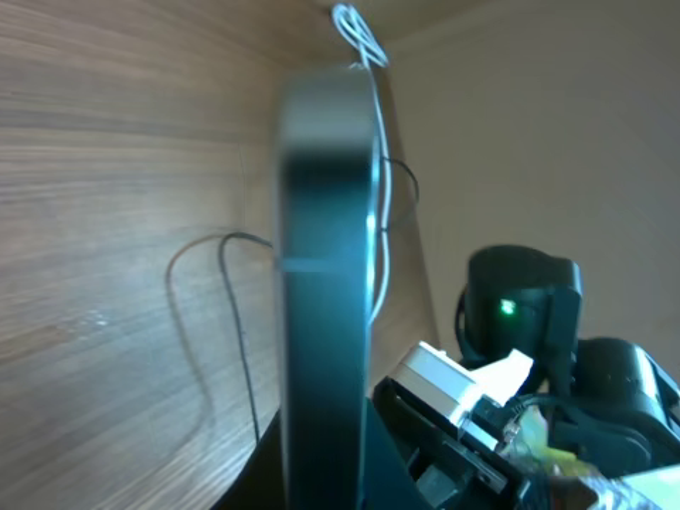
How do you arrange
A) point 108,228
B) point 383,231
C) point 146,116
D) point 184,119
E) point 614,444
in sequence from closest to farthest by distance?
point 614,444
point 108,228
point 146,116
point 184,119
point 383,231

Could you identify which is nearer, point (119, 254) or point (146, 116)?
point (119, 254)

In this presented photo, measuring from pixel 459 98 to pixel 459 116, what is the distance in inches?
1.39

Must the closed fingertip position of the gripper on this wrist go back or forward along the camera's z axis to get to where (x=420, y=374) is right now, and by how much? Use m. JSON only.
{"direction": "forward", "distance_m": 0.132}

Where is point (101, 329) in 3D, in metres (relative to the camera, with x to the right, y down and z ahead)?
(-0.186, 0.058, 0.352)

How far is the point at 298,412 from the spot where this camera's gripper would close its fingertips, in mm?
40

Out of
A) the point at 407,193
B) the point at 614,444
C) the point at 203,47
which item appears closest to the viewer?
the point at 614,444

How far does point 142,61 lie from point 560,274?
0.398 meters

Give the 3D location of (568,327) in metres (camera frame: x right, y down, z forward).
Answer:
(0.138, 0.044, 0.280)

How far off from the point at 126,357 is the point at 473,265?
0.278 m

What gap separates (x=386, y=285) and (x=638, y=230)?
1.479 ft

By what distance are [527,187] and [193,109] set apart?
65.2 cm

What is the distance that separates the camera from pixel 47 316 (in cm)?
31.8

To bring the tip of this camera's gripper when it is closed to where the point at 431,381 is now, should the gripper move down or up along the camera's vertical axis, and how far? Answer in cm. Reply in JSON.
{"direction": "down", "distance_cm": 2.8}

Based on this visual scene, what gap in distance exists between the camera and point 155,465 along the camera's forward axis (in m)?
0.374

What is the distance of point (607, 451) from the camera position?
27.9cm

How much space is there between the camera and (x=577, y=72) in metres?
0.809

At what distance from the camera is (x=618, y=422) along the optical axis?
0.907ft

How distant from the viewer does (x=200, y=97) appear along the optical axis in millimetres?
483

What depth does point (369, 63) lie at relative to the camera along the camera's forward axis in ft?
2.910

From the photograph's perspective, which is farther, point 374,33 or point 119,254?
point 374,33

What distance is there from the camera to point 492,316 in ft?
0.924

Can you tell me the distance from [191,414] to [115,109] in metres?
0.278

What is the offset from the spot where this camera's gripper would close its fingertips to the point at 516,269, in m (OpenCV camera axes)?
(0.113, -0.025, 0.192)

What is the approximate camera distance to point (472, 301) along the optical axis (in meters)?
0.289

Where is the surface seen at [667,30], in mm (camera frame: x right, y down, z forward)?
(528, -361, 744)
